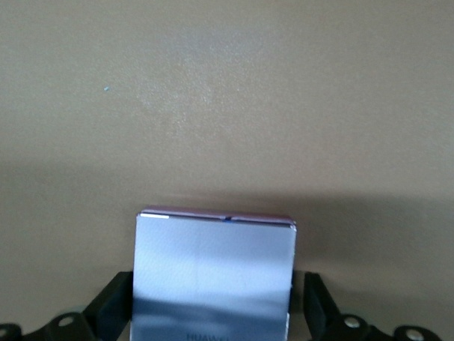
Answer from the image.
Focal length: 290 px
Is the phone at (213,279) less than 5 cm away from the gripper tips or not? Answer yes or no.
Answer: Yes
